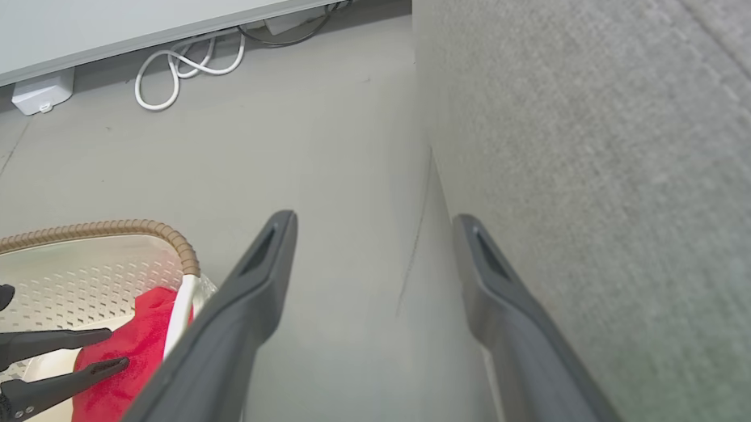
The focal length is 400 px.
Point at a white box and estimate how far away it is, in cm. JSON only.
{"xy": [43, 93], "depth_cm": 66.4}
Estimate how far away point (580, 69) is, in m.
0.11
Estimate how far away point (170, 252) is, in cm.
32.6
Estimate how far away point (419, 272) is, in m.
0.42
